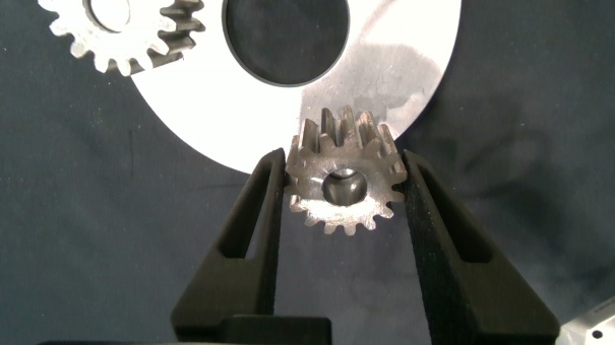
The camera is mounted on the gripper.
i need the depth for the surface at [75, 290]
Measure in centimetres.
20.2 cm

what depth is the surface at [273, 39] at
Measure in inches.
5.6 in

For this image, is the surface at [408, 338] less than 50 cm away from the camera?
yes

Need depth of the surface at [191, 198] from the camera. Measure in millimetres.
175 mm

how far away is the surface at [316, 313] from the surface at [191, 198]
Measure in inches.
4.2 in

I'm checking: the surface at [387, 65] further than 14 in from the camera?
no

